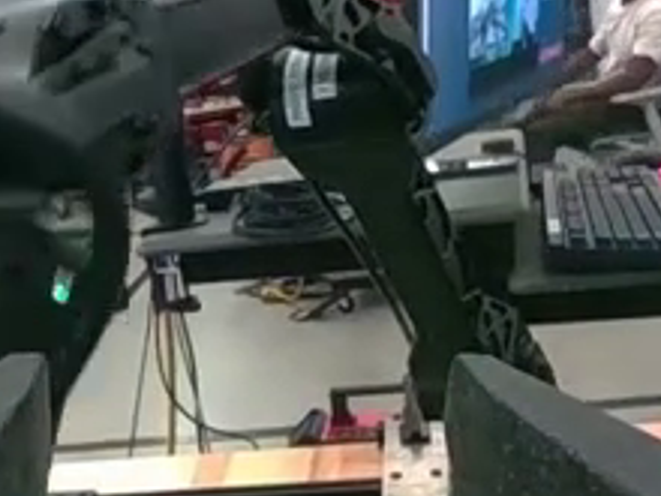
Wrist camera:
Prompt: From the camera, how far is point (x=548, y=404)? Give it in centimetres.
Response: 9.5 centimetres

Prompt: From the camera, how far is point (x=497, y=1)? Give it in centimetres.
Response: 118.6 centimetres

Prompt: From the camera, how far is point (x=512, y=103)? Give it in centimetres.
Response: 128.9 centimetres

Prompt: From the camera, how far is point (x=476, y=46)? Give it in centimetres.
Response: 112.4 centimetres

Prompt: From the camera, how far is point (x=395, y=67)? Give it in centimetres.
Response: 48.0 centimetres

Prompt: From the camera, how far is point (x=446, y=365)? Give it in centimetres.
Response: 65.8 centimetres

